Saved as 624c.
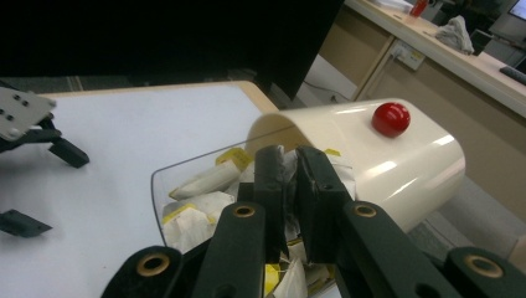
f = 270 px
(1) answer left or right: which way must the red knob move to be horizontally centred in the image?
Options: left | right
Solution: left
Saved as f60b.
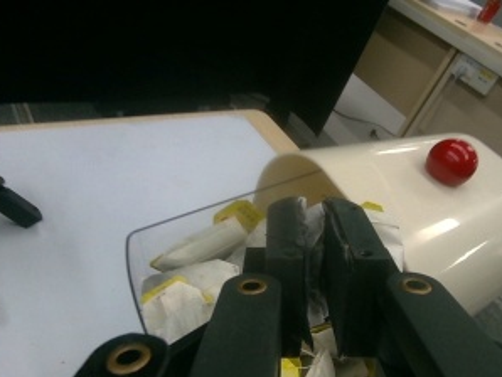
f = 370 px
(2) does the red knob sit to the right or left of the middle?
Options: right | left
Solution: right
